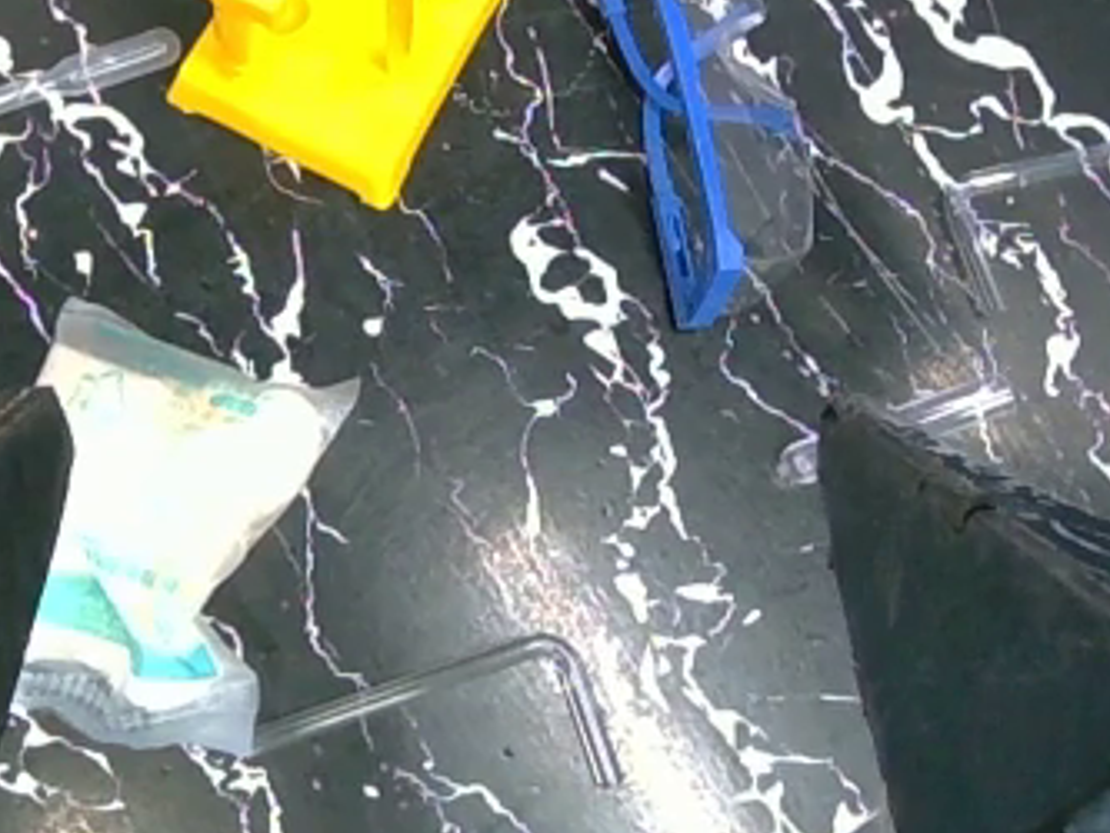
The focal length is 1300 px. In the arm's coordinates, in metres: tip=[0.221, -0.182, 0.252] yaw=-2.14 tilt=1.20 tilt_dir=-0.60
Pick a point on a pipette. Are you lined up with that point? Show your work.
Pipette: at (138, 54)
Spot straight below the gripper: (366, 582)
Offset right in the image ≈ -0.080 m
Offset up in the image ≈ 0.162 m
Image right, in the arm's axes = (cos(yaw), sin(yaw)) = (cos(-2.14), sin(-2.14)) = (-0.539, -0.842)
Image up, in the arm's axes = (-sin(yaw), cos(yaw)) = (0.842, -0.539)
Move = offset right × image right + offset up × image up = -0.080 × (-0.539, -0.842) + 0.162 × (0.842, -0.539) = (0.180, -0.020) m
Goal = tip + move = (0.221, -0.182) + (0.180, -0.020) = (0.401, -0.202) m
Distance to move = √(0.180² + (-0.020)²) = 0.181 m
Lined up (within 0.02 m)? 0.181 ≥ 0.02, so no
